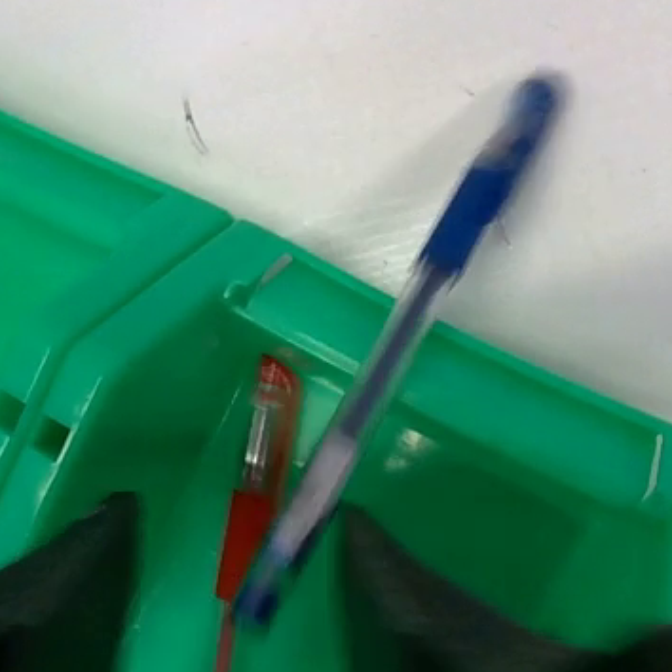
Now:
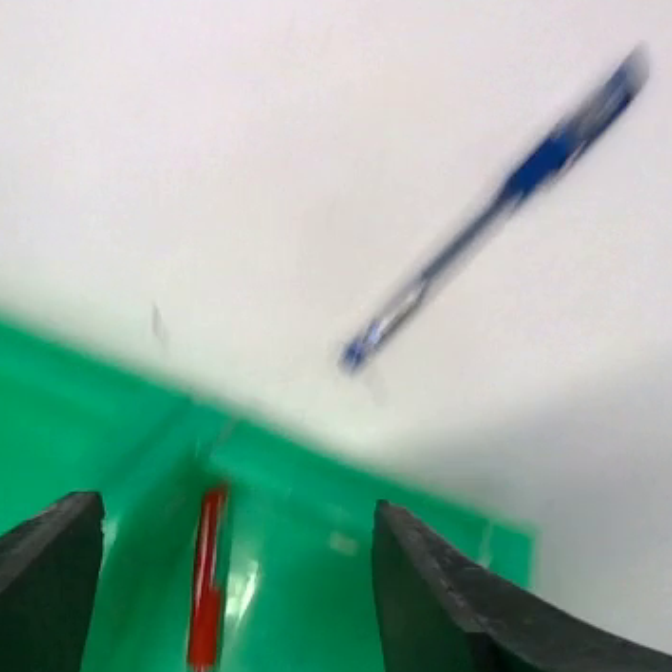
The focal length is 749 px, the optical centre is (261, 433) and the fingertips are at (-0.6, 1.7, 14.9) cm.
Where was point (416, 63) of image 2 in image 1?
out of view
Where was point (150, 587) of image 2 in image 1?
[159, 491]
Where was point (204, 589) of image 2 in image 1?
[245, 495]
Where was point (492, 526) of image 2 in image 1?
[662, 441]
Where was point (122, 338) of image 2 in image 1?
[140, 138]
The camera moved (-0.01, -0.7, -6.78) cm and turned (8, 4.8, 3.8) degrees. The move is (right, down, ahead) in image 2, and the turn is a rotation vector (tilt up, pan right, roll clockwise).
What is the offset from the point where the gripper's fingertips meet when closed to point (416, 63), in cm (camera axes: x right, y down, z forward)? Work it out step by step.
Match in image 1: out of view, so can't triangulate
Estimated depth ≈ 27.3 cm
Right of the camera = (x − centre x) × depth ÷ focal length = (416 − 261) × 27.3 ÷ 749 = 5.6 cm
Down from the camera = (y − centre y) × depth ÷ focal length = (63 − 433) × 27.3 ÷ 749 = -13.5 cm
Offset = (right, down, depth) − fingertips = (5.6, -13.5, 27.3) − (-0.6, 1.7, 14.9) = (6.2, -15.2, 12.4) cm
Between the fingers? no
